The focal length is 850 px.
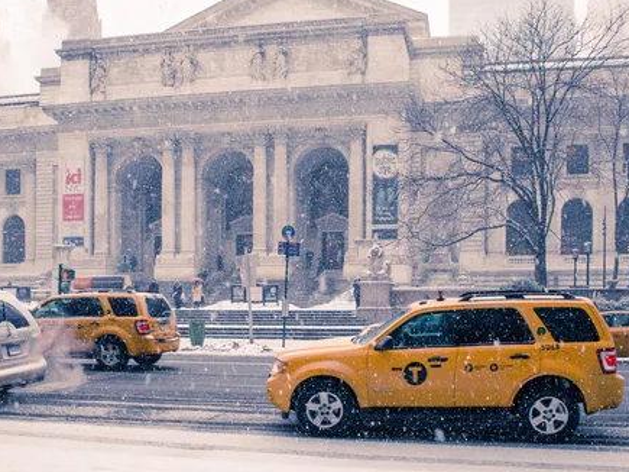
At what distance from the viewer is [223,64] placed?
176ft

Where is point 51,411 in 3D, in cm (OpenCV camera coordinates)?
(-384, 256, 1225)

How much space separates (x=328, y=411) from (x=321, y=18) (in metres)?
47.5

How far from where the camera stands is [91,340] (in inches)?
754

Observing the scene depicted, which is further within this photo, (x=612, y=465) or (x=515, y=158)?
(x=515, y=158)

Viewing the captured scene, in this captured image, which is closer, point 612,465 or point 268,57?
point 612,465

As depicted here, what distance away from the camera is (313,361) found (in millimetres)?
10552

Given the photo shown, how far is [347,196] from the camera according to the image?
58.6 meters

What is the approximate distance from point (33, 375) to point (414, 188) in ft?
92.5

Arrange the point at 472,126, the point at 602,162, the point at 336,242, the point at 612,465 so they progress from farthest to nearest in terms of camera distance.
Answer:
the point at 336,242
the point at 602,162
the point at 472,126
the point at 612,465

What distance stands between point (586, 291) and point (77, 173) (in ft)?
115

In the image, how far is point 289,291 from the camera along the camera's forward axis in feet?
168

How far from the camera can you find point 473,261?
176ft

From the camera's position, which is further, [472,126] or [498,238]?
[498,238]

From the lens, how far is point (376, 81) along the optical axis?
50893mm

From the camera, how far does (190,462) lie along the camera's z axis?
834cm

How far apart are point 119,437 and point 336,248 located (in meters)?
48.4

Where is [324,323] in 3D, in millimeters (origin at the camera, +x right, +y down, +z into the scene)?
(437, 3834, 37428)

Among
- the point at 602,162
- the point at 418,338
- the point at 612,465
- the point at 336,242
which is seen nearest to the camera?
the point at 612,465

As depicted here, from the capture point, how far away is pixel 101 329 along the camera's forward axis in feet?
62.6

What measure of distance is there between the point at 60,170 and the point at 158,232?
27.9 feet

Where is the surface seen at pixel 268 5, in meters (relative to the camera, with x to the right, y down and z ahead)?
(-3.05, -15.23, 55.98)

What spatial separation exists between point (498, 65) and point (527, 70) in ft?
3.71
